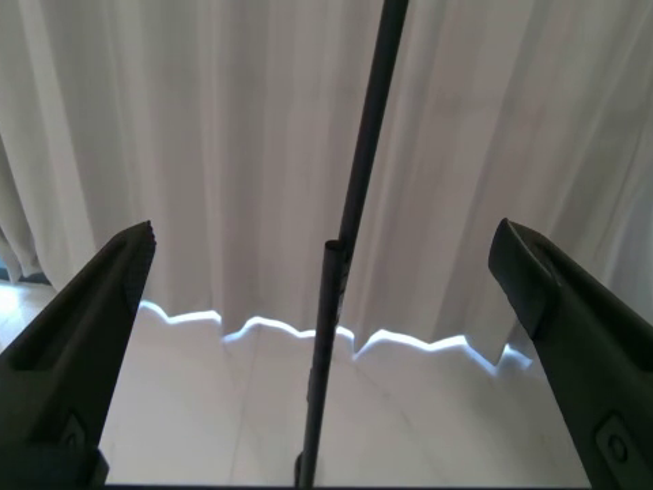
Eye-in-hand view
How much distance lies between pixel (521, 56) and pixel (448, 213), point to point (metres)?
About 0.397 m apart.
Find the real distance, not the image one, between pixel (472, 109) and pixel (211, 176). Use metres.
My estimate is 0.653 m.
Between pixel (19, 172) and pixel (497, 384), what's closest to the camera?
That would be pixel (19, 172).
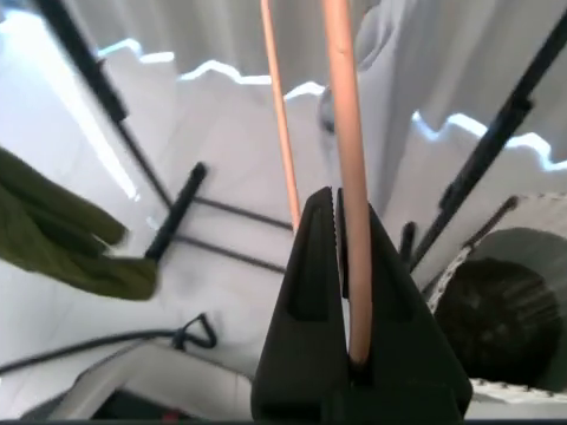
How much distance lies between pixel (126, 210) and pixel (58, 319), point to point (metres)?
About 0.370 m apart.
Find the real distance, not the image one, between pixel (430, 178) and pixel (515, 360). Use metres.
My estimate is 0.607 m.
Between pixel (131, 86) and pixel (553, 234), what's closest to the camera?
That would be pixel (553, 234).
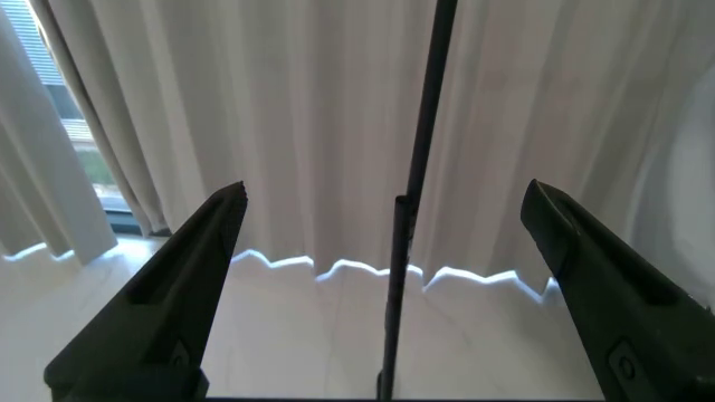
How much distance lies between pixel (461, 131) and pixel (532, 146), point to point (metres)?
About 0.221 m apart.
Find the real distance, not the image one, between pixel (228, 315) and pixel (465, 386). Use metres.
My estimate is 0.786 m.
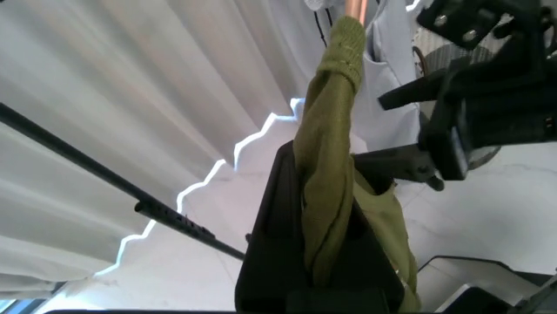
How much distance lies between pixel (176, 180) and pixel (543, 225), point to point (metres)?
About 1.499 m apart.
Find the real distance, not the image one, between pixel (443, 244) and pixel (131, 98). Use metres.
My estimate is 1.269 m.
